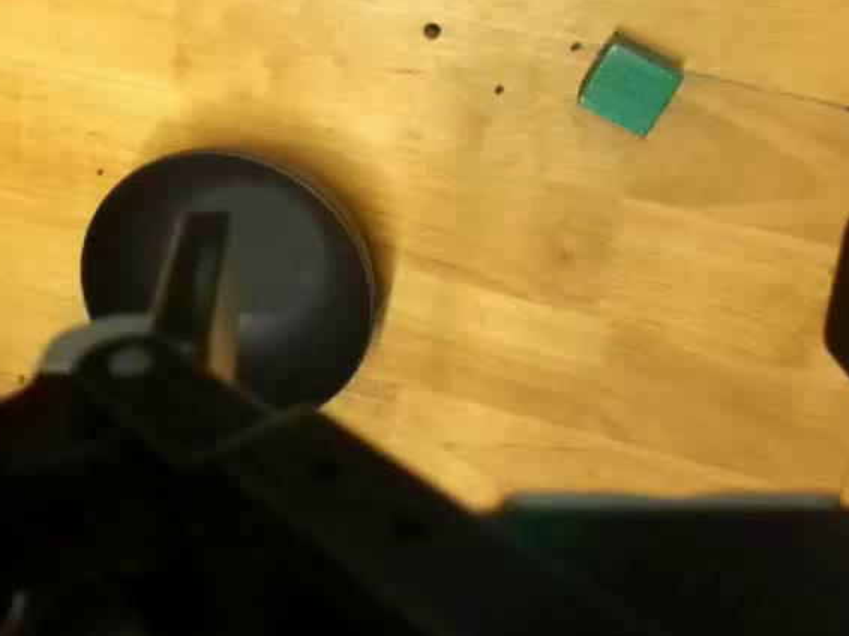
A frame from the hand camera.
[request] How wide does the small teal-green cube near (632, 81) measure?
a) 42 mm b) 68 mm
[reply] a
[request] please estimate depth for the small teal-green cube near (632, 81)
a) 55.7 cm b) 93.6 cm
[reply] a
